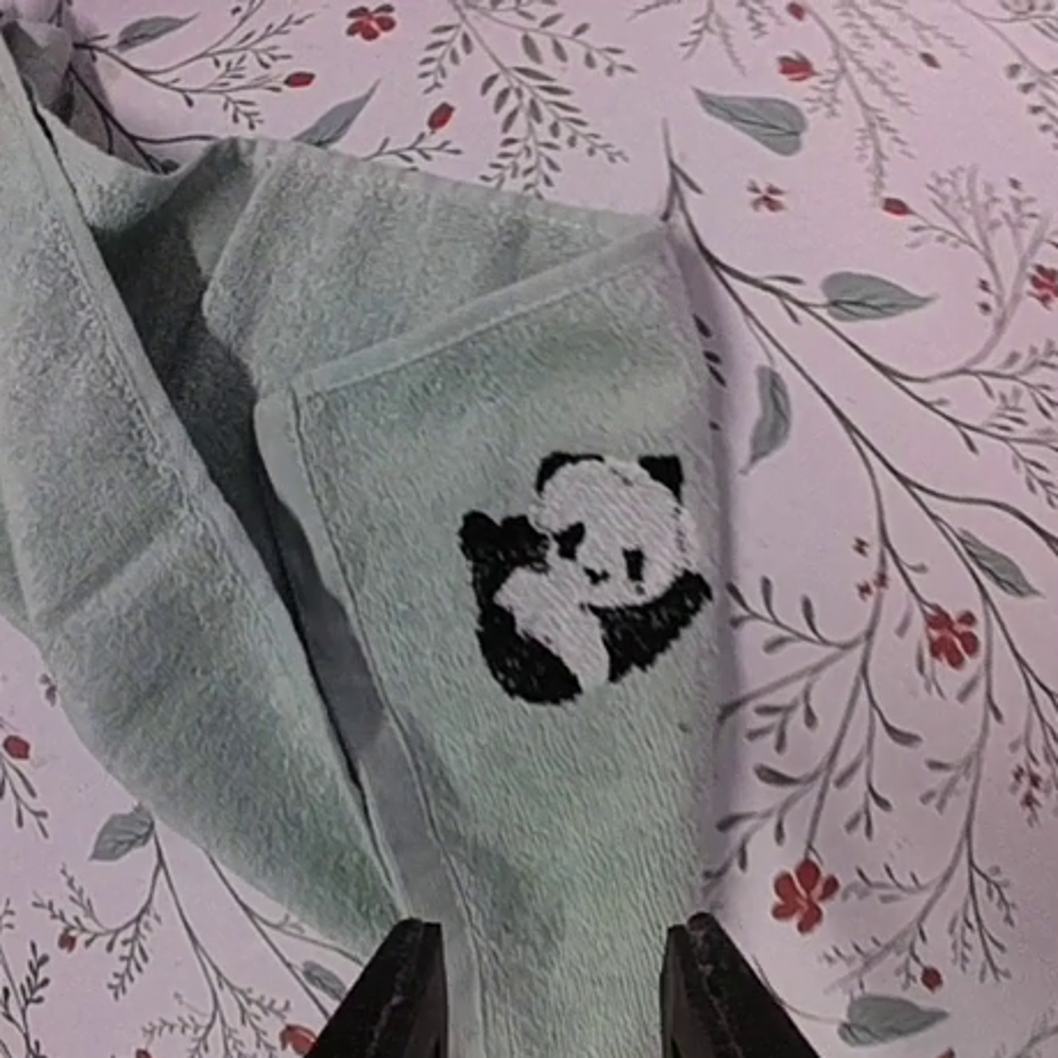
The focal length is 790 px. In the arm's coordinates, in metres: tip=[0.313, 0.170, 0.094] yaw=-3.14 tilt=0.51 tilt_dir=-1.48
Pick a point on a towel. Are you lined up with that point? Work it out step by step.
Towel: at (316, 443)
Spot straight below the gripper: (570, 799)
Error right in the picture ≈ -0.060 m
Error up in the picture ≈ 0.086 m
Picture right, in the arm's axes = (cos(yaw), sin(yaw)) = (cos(-3.14), sin(-3.14)) = (-1.000, -0.002)
Picture up, in the arm's axes = (-sin(yaw), cos(yaw)) = (0.002, -1.000)
Move = error right * picture right + error up * picture up = -0.060 * (-1.000, -0.002) + 0.086 * (0.002, -1.000) = (0.060, -0.086) m
Target = tip + move = (0.313, 0.170) + (0.060, -0.086) = (0.373, 0.084) m
Length of the move = sqrt(0.060^2 + (-0.086)^2) = 0.105 m
Lined up (within 0.02 m)? 0.105 >= 0.02, so no
